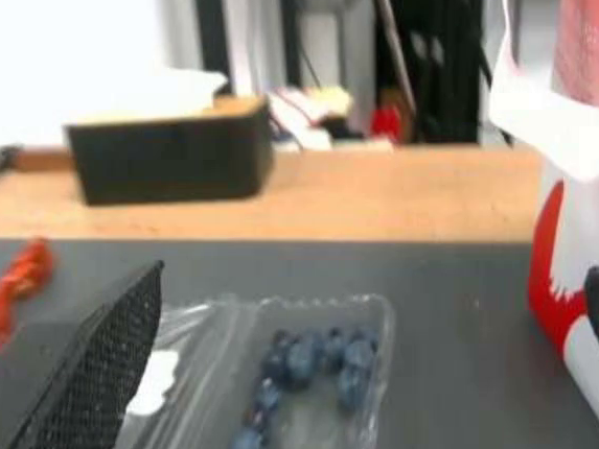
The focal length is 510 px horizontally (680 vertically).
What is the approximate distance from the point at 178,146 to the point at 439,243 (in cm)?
32.1

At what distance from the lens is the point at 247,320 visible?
422mm

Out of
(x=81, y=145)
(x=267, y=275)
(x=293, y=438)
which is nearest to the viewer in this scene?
(x=293, y=438)

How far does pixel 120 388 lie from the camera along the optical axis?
3.84 inches

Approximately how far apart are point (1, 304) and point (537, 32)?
2738mm

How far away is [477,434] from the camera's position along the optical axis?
0.974 feet

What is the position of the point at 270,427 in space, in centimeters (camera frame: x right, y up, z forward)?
(-1.8, -9.6, 31.5)

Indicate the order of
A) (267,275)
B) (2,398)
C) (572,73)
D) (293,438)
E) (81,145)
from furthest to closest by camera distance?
(81,145), (267,275), (293,438), (572,73), (2,398)

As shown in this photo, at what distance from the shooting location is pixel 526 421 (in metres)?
0.301

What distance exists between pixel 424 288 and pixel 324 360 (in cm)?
12.4

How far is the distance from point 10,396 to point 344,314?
349mm

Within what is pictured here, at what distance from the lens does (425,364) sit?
1.159 feet

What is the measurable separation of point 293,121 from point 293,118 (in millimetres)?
16

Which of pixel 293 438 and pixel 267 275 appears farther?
pixel 267 275

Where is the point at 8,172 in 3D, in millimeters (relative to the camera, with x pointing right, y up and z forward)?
(-461, 61, 832)

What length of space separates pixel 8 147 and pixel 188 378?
2.061ft

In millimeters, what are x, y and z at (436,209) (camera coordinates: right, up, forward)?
(156, 12, 569)

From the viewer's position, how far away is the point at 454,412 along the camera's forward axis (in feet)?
1.028

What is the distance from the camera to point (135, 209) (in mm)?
657

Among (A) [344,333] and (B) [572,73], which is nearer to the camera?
(B) [572,73]

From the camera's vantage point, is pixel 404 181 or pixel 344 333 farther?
pixel 404 181

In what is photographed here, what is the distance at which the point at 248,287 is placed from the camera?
1.520ft

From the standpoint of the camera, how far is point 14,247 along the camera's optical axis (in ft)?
1.950
